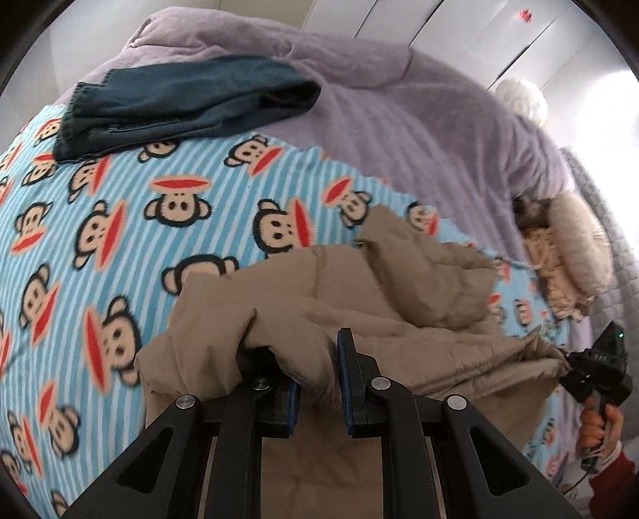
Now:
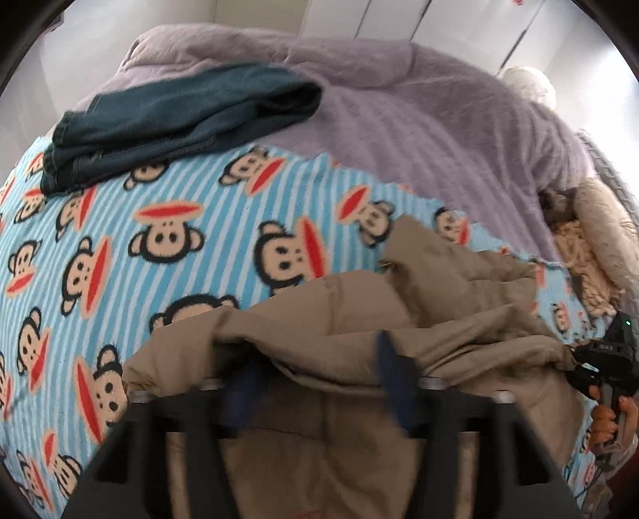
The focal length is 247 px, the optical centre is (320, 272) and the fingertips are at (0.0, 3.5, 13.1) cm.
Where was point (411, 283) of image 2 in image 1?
[381, 258]
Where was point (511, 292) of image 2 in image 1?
[469, 278]
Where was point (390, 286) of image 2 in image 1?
[363, 259]
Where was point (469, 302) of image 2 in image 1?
[428, 279]
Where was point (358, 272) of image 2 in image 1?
[337, 246]
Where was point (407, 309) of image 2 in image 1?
[376, 279]
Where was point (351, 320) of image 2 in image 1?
[331, 284]
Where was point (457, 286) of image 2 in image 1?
[420, 266]
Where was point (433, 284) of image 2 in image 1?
[398, 260]
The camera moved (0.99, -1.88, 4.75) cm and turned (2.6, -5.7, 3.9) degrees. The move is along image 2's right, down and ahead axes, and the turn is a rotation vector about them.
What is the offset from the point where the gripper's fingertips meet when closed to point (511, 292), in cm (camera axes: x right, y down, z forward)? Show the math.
Match in image 1: (469, 278)
Lens distortion: too large to triangulate
Depth by eye: about 22.5 cm
Right of the camera: about 22.3 cm
Down from the camera: about 2.4 cm
Offset = (right, down, depth) - fingertips = (22.3, 2.4, 22.5) - (0.0, 3.5, 13.1) = (22.3, -1.1, 9.4) cm
Would the fingertips close on that exact spot? no
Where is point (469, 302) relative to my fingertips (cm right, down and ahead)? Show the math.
Match in image 1: (428, 279)
Lens distortion: too large to triangulate
Depth by eye: about 19.3 cm
Right of the camera: about 13.4 cm
Down from the camera: about 2.7 cm
Offset = (right, down, depth) - fingertips = (13.4, 2.7, 19.3) - (0.0, 3.5, 13.1) = (13.4, -0.8, 6.2) cm
Would the fingertips close on that exact spot? no
